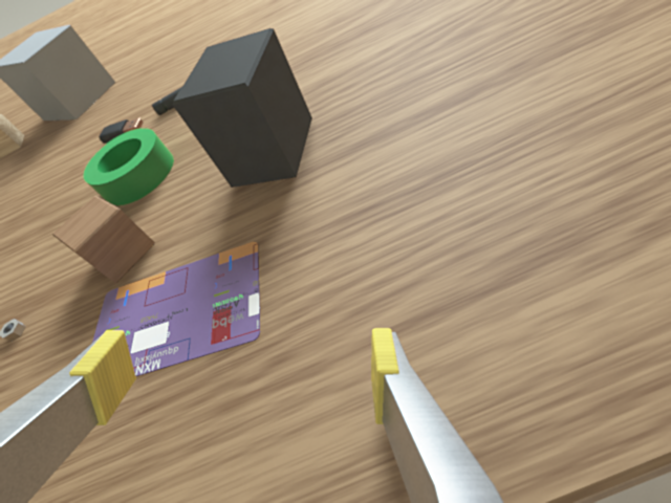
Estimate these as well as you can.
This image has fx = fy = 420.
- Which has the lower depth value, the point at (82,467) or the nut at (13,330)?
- The point at (82,467).
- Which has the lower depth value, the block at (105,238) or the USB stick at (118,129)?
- The block.
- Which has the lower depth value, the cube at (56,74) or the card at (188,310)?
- The card.
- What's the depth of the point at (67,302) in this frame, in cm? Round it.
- About 22 centimeters.
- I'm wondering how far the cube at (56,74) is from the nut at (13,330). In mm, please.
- About 253 millimeters.
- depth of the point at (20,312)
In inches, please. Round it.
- About 9 inches.
